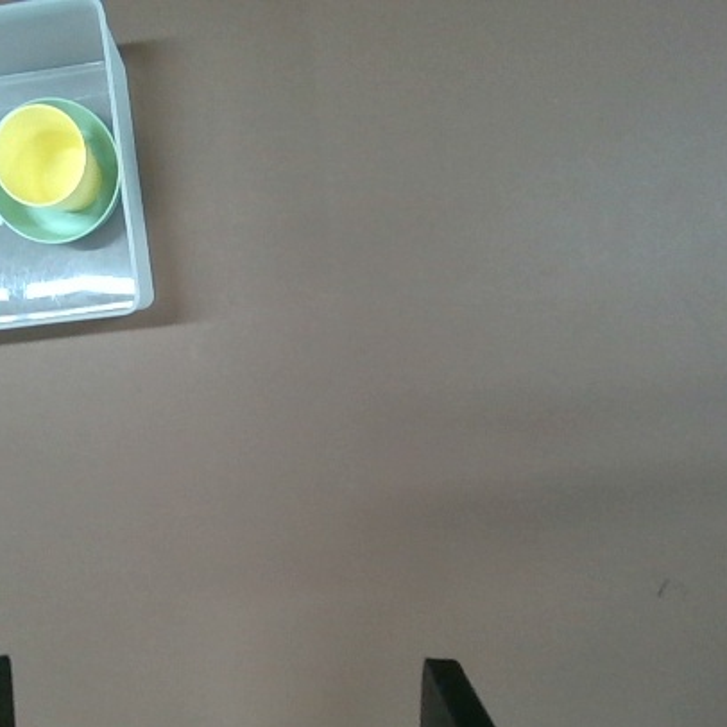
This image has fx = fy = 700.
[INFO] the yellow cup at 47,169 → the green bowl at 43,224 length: 0.05 metres
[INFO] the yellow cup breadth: 0.08 metres
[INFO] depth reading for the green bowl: 0.60 metres
